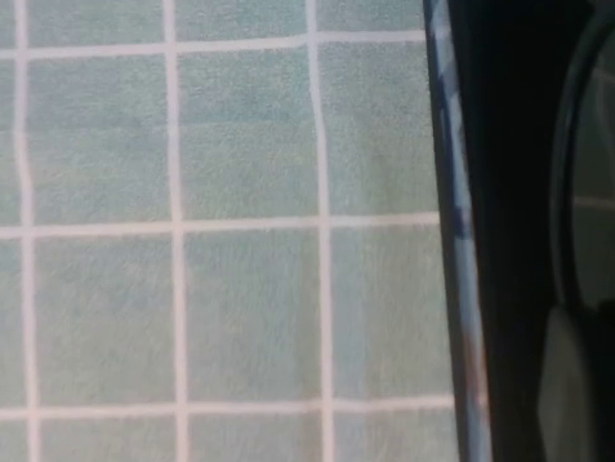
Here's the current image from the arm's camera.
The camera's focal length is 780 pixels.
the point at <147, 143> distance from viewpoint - 0.241 m
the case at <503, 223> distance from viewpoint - 0.211 m
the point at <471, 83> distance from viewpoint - 0.215 m
